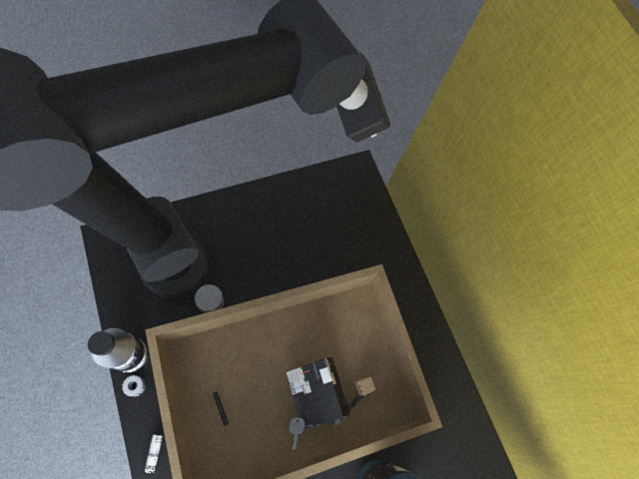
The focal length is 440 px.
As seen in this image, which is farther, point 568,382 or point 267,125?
point 267,125

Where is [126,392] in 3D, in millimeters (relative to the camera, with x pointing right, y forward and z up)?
(-293, 673, -232)

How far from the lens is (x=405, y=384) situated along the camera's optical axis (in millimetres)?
730

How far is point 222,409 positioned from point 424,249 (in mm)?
582

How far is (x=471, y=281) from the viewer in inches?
34.64

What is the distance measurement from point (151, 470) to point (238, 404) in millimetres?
149

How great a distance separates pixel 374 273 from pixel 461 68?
0.36 metres

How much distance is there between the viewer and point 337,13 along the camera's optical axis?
1.99m

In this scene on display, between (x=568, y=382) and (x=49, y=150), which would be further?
(x=568, y=382)

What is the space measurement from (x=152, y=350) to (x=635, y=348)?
2.115 ft

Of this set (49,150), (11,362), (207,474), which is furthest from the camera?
(11,362)

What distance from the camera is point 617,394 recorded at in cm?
60.3

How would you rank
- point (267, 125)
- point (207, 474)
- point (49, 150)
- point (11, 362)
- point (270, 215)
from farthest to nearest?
point (267, 125), point (11, 362), point (270, 215), point (207, 474), point (49, 150)

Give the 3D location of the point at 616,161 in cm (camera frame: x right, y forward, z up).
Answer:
(33.7, 50.4, 8.9)

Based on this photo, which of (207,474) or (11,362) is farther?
(11,362)

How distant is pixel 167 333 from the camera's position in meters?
0.67

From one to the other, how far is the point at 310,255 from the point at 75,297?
1.00 m

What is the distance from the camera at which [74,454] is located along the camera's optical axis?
1.28 meters

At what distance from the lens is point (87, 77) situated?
0.35 m

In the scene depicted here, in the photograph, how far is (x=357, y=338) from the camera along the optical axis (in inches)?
29.78

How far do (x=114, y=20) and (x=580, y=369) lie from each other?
80.04 inches

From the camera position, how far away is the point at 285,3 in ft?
1.48

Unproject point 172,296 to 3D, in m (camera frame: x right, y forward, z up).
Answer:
(-0.243, 0.733, -0.095)
